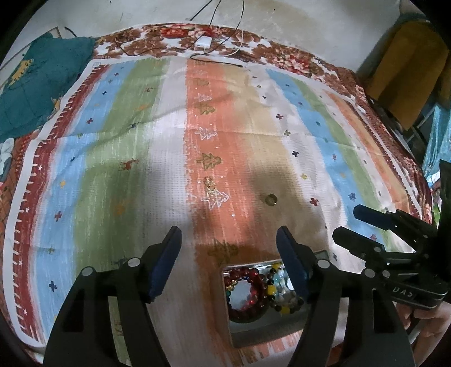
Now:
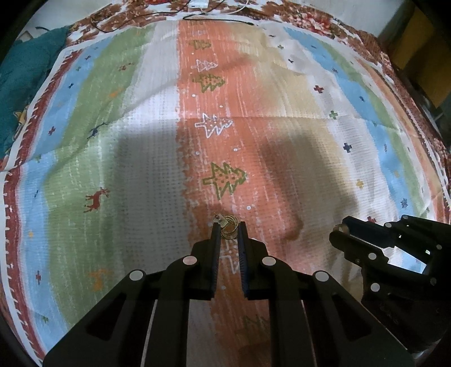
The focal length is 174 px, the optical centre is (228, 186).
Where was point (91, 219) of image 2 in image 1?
[124, 174]
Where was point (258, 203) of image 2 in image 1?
[227, 175]
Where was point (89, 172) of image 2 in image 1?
[126, 148]
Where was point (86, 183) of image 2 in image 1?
[123, 155]
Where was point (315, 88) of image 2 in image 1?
[276, 116]
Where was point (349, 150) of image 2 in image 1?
[296, 155]
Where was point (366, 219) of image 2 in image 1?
[309, 199]
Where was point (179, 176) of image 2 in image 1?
[183, 157]
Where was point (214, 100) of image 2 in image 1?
[207, 120]
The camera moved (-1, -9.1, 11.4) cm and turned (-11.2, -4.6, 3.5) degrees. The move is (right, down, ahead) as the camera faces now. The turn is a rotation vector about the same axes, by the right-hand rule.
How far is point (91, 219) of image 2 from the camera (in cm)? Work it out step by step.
Same point in image 1: (124, 174)
Lens distortion: too large to triangulate
Estimated depth: about 13.4 cm
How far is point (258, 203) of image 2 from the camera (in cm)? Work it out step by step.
Same point in image 1: (227, 175)
Lens distortion: small
Corrected for the turn = (227, 175) rotated by (11.2, 4.6, -3.5) degrees = (239, 140)
Shift in y = 140 - 203 = -63 px
Pixels from centre = 140 - 186 = -46 px
Depth = (focal length * move down - pixels from centre * move ahead) / shift = (174 * (-9.1) - (-46) * 11.4) / (-63) = (-1583.4 - (-524.4)) / (-63) = -1059 / (-63) = 16.8 cm
